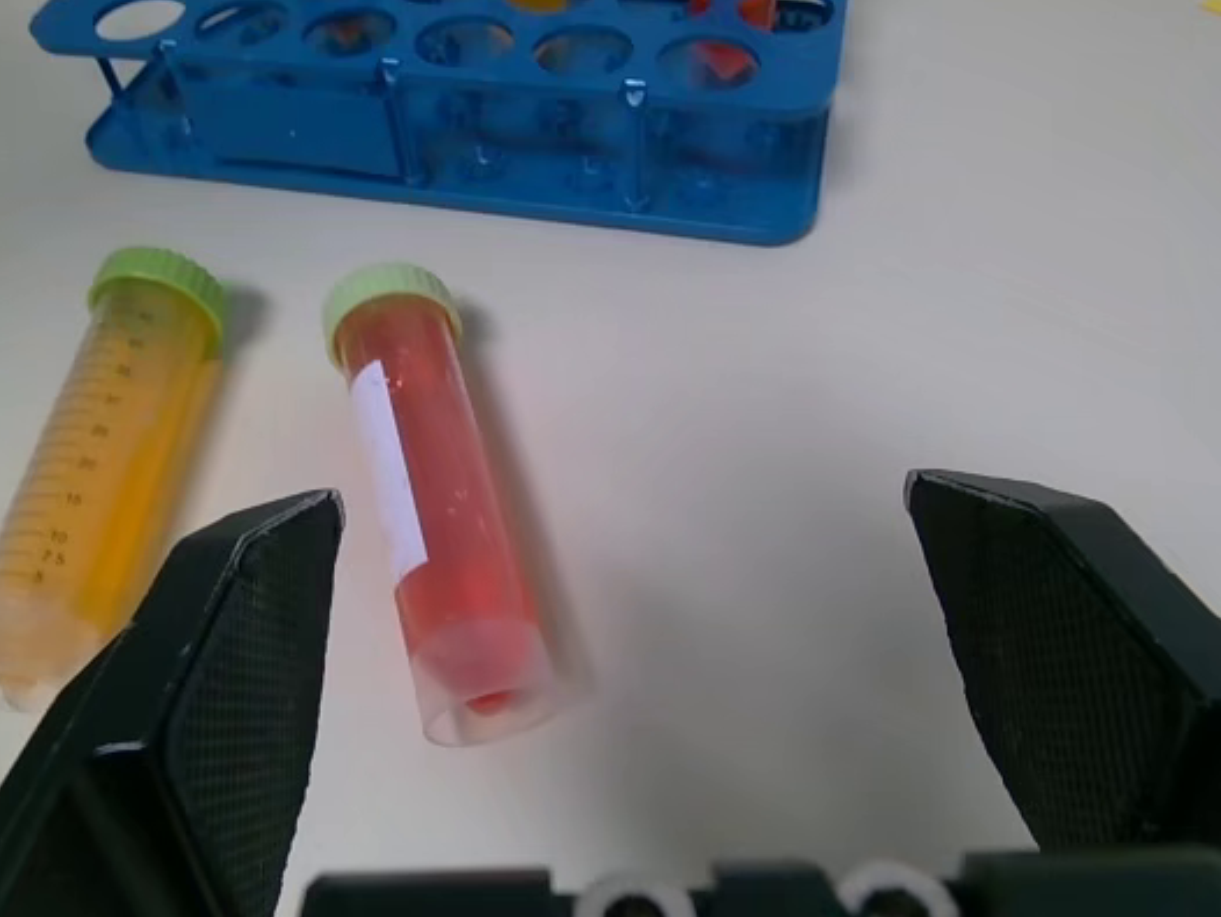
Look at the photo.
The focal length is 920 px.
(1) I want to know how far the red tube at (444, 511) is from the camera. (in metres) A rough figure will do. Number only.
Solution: 0.20
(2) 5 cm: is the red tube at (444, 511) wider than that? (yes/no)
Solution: No.
